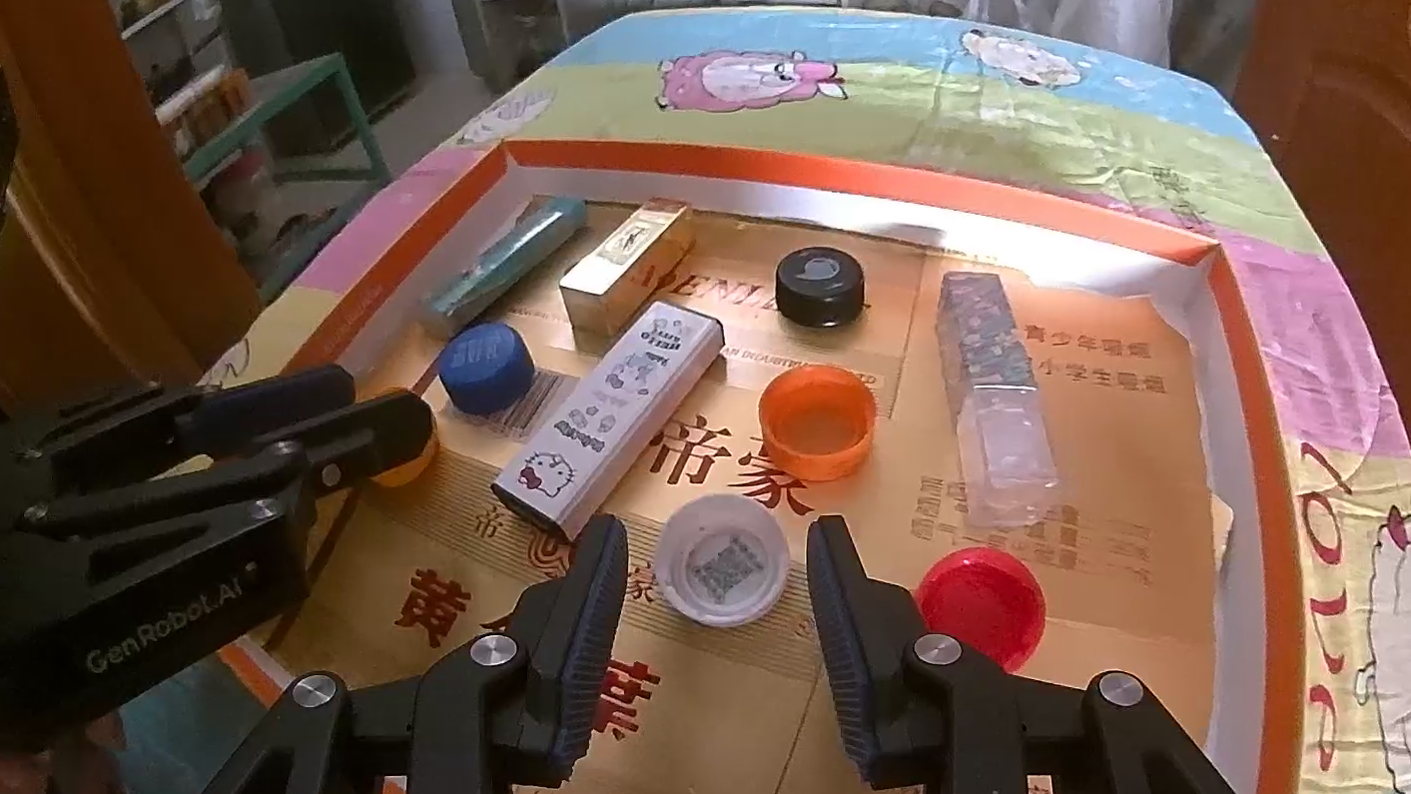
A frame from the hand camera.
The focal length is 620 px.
(1) Of the white cap @ x=719, y=551 and the black cap @ x=819, y=281, which lies nearer to the camera?
Solution: the white cap
(2) Could you tell me the width of the white cap @ x=719, y=551, in centimetres?
Solution: 3.1 centimeters
(3) The orange cap @ x=819, y=411 — how wide is it in reality, in centimetres?
Solution: 3.0 centimeters
(4) How wide is the black cap @ x=819, y=281 where the fingers would close on it, in centimetres?
Solution: 2.9 centimeters
